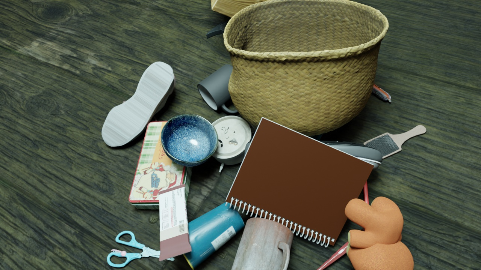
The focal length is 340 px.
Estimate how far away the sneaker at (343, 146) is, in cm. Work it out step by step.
Opposite edges: (245, 145), (368, 192)
Real size parallel to the image plane ≈ 24.9 cm
Size in the image = √((368 − 245)² + (192 − 145)²) = 132 px
Distance from the camera = focal length × real size ÷ size in the image = 340 × 24.9 ÷ 132 = 64.1 cm
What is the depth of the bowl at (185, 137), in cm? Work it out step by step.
Opposite edges: (160, 139), (218, 139)
Real size parallel to the image plane ≈ 11.8 cm
Size in the image = 218 − 160 = 58 px
Distance from the camera = focal length × real size ÷ size in the image = 340 × 11.8 ÷ 58 = 69.2 cm
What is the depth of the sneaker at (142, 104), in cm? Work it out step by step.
Opposite edges: (172, 68), (106, 144)
Real size parallel to the image plane ≈ 24.5 cm
Size in the image = √((172 − 106)² + (144 − 68)²) = 101 px
Distance from the camera = focal length × real size ÷ size in the image = 340 × 24.5 ÷ 101 = 82.5 cm
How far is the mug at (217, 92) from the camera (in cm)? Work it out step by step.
Opposite edges: (228, 64), (228, 113)
Real size parallel to the image plane ≈ 11.9 cm
Size in the image = 113 − 64 = 49 px
Distance from the camera = focal length × real size ÷ size in the image = 340 × 11.9 ÷ 49 = 82.6 cm
